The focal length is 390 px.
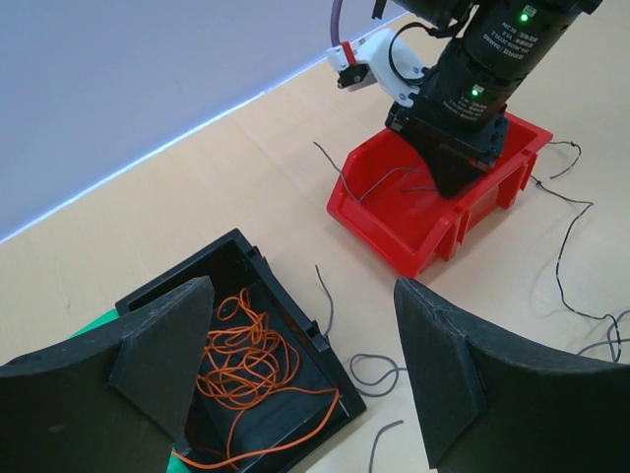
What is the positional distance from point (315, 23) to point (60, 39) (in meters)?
0.325

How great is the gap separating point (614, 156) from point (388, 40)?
0.288 meters

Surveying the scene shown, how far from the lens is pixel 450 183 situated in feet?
1.238

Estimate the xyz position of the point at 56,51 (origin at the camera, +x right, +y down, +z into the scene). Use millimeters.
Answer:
(-273, -198, 398)

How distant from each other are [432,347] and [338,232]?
313 millimetres

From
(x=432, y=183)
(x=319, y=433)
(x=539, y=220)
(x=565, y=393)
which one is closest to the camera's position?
(x=565, y=393)

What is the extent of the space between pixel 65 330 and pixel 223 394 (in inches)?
7.98

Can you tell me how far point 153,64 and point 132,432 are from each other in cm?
48.0

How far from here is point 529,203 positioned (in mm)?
395

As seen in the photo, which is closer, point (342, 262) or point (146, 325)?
point (146, 325)

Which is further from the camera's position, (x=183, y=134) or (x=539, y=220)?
(x=183, y=134)

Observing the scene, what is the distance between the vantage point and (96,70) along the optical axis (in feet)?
1.412

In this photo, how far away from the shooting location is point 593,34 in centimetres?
52.5

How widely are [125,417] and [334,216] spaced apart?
12.53 inches

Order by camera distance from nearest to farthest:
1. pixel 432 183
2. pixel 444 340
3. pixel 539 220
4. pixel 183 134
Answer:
pixel 444 340
pixel 539 220
pixel 432 183
pixel 183 134

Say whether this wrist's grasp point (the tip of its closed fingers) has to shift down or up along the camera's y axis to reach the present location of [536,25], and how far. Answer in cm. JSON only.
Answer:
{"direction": "up", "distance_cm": 14.9}

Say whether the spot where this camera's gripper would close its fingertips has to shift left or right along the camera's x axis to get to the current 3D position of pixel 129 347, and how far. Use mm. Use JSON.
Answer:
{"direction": "left", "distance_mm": 36}

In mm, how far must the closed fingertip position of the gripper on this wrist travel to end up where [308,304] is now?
227

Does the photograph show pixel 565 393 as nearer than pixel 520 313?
Yes

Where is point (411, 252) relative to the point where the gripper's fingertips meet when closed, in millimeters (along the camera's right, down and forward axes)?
(87, -7, 182)

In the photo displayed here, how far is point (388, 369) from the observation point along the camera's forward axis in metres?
0.328

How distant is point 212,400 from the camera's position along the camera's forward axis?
1.076ft

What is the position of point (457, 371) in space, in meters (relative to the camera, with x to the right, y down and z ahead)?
(0.031, 0.029, 0.085)

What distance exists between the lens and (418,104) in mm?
314

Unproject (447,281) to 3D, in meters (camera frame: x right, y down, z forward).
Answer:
(0.122, 0.037, 0.362)

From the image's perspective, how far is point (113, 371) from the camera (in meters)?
0.079

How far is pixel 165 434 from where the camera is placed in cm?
10.5
